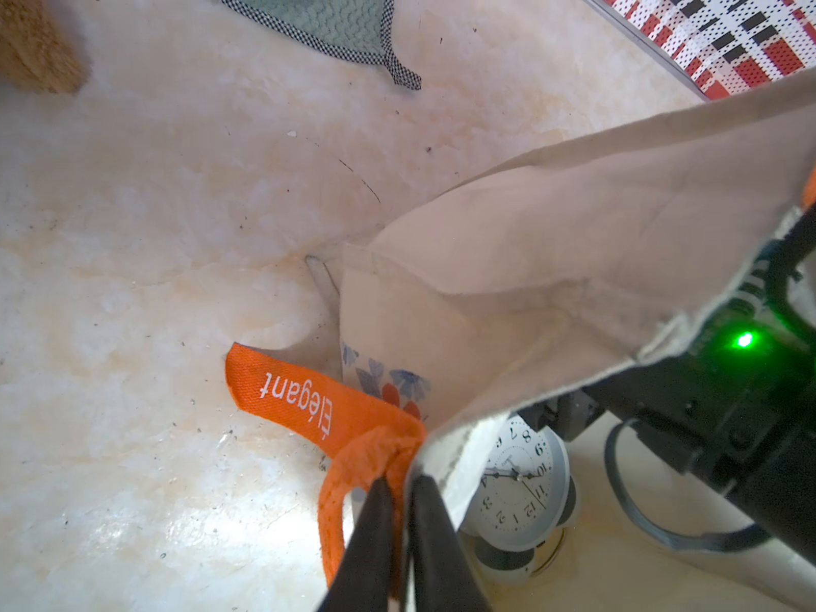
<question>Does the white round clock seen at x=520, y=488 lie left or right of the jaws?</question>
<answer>right</answer>
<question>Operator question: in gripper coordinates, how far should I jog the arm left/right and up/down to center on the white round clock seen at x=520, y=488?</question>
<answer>right by 10.2 cm; down by 17.5 cm</answer>
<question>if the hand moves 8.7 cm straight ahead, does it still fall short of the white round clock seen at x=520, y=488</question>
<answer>yes</answer>
